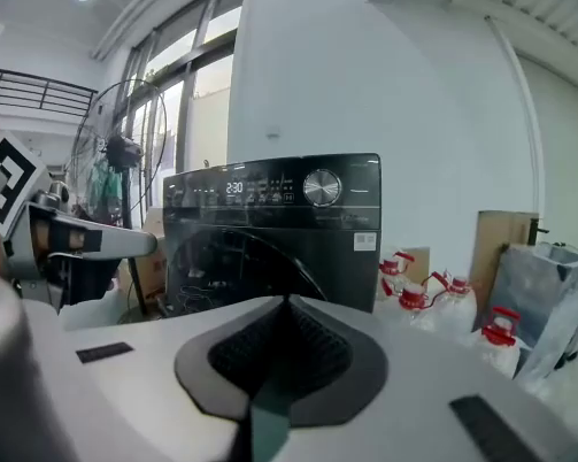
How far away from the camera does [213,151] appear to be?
1.656 m

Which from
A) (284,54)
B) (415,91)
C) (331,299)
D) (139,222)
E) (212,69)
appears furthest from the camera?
(139,222)

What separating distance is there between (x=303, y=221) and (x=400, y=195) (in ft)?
2.927

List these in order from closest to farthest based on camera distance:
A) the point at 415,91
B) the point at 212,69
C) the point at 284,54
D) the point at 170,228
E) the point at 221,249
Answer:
the point at 221,249
the point at 170,228
the point at 415,91
the point at 284,54
the point at 212,69

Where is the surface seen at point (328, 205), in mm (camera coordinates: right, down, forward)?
(69, -45, 299)

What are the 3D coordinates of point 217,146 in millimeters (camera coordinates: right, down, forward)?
(-761, -881, 1629)

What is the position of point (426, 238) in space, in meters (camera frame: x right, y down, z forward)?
(0.843, 0.063, 0.904)

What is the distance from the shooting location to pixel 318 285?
32.8cm

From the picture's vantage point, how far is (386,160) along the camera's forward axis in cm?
89.7

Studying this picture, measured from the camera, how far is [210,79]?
152.9cm

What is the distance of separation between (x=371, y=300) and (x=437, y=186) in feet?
3.187

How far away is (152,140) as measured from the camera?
6.352ft

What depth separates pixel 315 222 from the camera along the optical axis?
310 millimetres

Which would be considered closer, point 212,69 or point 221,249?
point 221,249

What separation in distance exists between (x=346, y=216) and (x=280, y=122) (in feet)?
3.441

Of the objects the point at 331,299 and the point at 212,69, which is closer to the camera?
the point at 331,299

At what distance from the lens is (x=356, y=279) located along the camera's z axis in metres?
0.311

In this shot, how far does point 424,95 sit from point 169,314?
212.4 centimetres

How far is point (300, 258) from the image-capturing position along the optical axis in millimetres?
329

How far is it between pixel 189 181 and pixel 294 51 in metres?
1.324

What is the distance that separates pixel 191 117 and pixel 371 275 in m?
2.421

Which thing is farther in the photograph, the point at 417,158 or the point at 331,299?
the point at 417,158

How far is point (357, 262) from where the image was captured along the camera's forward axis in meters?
0.305
